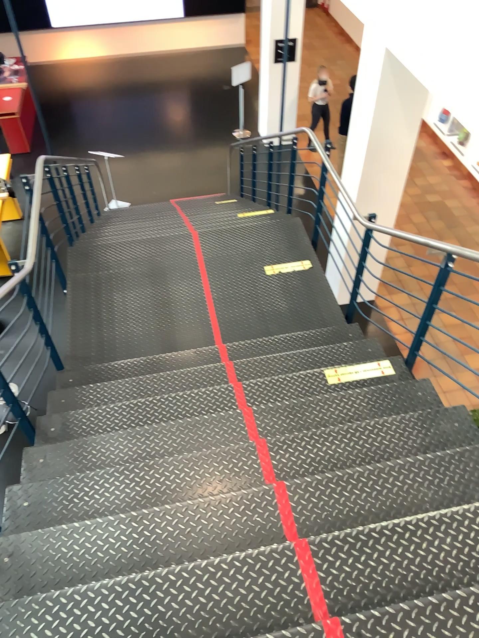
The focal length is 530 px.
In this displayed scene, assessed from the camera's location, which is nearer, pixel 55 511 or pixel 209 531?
pixel 209 531

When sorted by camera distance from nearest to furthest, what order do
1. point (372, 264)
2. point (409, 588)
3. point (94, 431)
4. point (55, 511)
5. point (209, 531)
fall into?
1. point (409, 588)
2. point (209, 531)
3. point (55, 511)
4. point (94, 431)
5. point (372, 264)

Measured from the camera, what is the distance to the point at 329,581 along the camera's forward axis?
170 cm

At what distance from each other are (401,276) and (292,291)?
1255 mm

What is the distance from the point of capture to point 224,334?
13.1ft

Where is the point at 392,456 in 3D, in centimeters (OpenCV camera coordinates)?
(67, 63, 231)

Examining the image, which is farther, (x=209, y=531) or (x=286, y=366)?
(x=286, y=366)

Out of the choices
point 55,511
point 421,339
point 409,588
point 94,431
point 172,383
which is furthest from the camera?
point 172,383

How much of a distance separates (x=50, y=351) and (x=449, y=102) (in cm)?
343

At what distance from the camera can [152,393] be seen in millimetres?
3193

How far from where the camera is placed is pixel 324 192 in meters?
4.37

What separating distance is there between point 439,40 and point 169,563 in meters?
3.93

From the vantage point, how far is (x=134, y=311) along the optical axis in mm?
4203

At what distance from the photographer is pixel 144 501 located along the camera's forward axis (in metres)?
2.19

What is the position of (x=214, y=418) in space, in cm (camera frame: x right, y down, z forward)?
(-13, 56, 278)

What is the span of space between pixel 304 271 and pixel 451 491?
2.67 metres

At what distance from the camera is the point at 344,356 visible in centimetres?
343

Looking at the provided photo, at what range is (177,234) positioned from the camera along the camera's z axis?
16.3ft

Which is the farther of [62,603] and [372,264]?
[372,264]

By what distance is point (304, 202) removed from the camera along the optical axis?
497 centimetres

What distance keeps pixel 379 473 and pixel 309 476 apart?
0.29 m

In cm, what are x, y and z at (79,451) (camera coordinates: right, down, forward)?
(-78, 68, 260)

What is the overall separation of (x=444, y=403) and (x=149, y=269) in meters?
2.72
